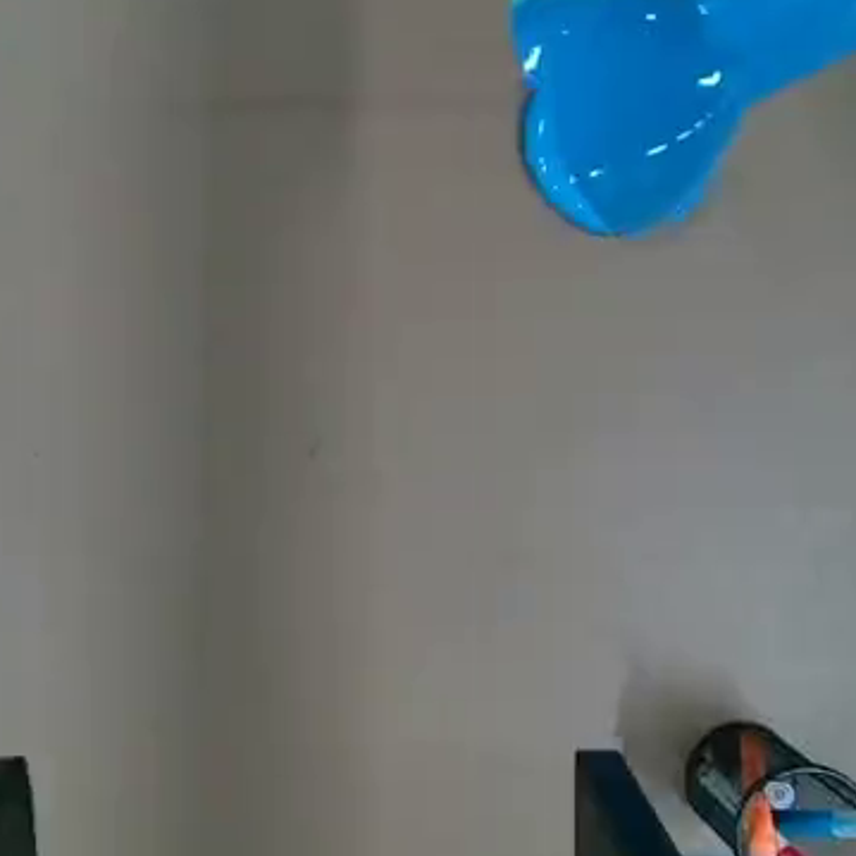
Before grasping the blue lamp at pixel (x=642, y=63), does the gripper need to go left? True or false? False.
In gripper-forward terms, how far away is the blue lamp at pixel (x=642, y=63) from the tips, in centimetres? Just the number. 20.2
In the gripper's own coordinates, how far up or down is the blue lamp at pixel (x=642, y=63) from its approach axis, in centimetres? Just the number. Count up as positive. 16.9
